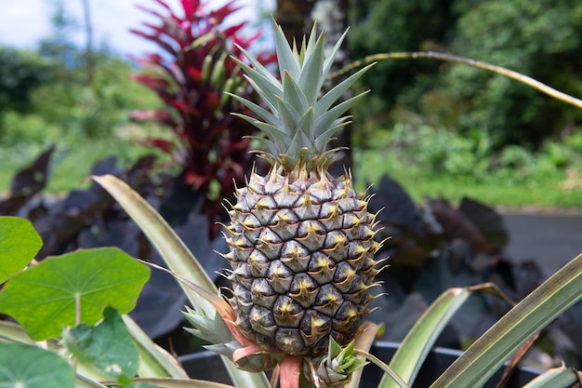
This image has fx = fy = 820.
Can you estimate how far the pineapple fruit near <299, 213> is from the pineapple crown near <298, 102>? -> 3.6 inches
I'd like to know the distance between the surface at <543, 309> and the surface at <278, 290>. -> 8.0 inches
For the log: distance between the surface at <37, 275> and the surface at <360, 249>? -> 9.6 inches
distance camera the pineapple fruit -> 25.2 inches
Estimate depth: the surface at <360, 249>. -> 25.4 inches
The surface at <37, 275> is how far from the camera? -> 22.0 inches
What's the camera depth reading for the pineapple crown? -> 26.0 inches
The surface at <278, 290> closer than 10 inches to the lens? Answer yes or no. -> no
